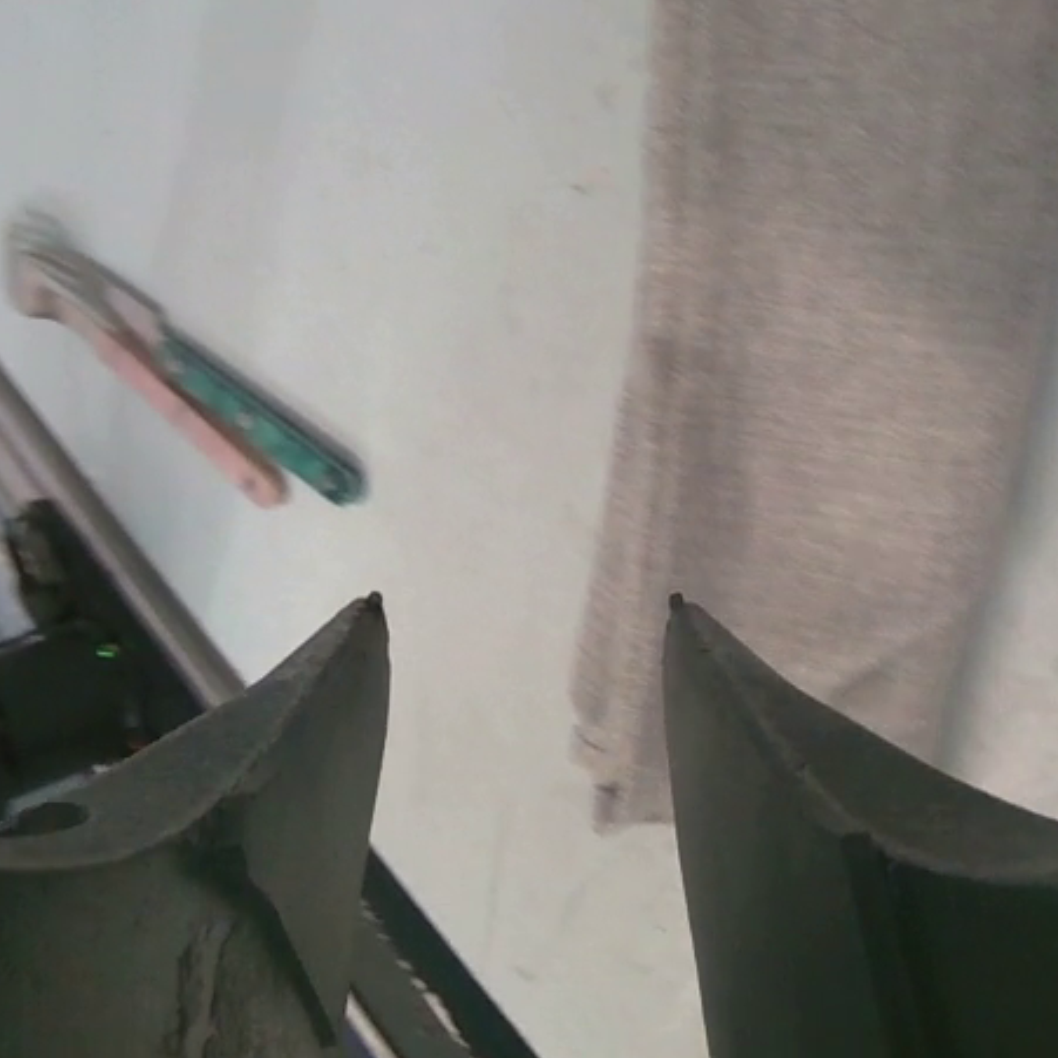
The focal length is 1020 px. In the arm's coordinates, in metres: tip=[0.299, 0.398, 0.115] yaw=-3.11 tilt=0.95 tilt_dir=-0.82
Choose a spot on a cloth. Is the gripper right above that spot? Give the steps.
Cloth: at (880, 69)
Going straight down, the gripper lands at: (785, 519)
Gap right in the image ≈ 0.009 m
Gap up in the image ≈ 0.087 m
Image right, in the arm's axes = (cos(yaw), sin(yaw)) = (cos(-3.11), sin(-3.11)) = (-1.000, -0.032)
Image up, in the arm's axes = (-sin(yaw), cos(yaw)) = (0.032, -1.000)
Move = gap right × image right + gap up × image up = 0.009 × (-1.000, -0.032) + 0.087 × (0.032, -1.000) = (-0.006, -0.087) m
New position = tip + move = (0.299, 0.398) + (-0.006, -0.087) = (0.293, 0.311) m
Length of the move = √((-0.006)² + (-0.087)²) = 0.087 m
Lined up (within 0.02 m)? 0.087 ≥ 0.02, so no
